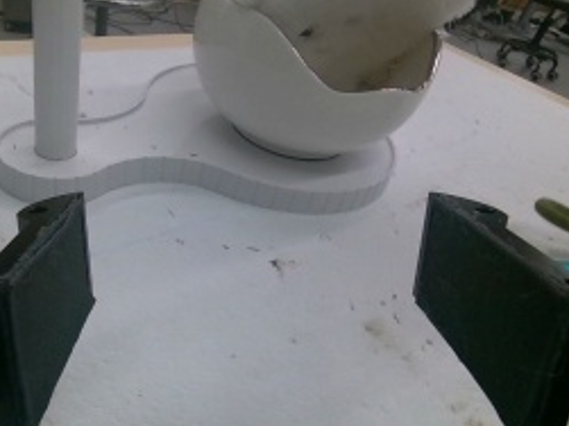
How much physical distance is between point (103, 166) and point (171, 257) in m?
0.061

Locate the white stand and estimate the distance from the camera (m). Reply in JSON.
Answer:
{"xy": [184, 157], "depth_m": 0.263}

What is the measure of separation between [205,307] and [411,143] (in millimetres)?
253

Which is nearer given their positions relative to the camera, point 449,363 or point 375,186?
point 449,363

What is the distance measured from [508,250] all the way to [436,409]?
13.6cm

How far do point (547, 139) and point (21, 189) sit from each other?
45.9 centimetres

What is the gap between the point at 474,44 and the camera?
143.79 inches

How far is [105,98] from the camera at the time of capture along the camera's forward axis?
298 mm

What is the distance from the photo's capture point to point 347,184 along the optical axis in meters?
0.291

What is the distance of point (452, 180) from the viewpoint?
367 millimetres

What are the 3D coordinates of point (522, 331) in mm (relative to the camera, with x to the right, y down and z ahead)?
(36, 18, 80)

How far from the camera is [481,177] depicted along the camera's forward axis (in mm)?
383

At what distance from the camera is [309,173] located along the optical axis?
0.946 ft

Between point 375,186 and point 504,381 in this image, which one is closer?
point 504,381

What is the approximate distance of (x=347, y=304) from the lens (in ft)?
0.754

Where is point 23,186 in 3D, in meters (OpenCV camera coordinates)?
(-0.122, -0.012, 0.215)

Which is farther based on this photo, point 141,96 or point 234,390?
point 141,96

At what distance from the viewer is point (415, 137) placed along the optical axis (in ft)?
1.350
